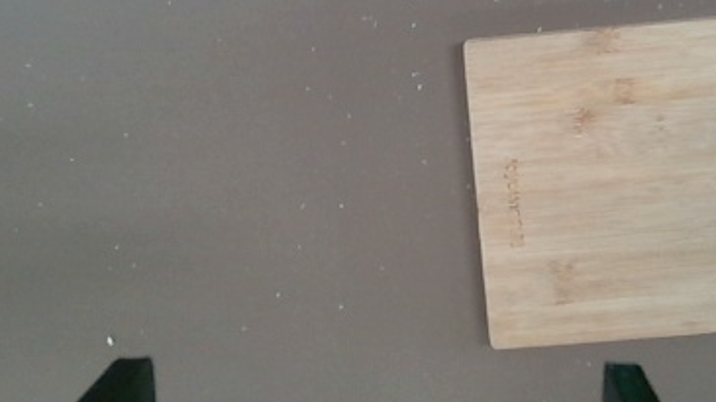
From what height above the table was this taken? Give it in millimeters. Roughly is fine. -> The camera is 539 millimetres above the table.
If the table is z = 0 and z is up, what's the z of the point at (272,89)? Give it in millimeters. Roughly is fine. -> Measured up from the table, the point at (272,89) is at 0 millimetres.
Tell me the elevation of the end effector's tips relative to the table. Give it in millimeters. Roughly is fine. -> The tool tip's height over the table is 392 millimetres.
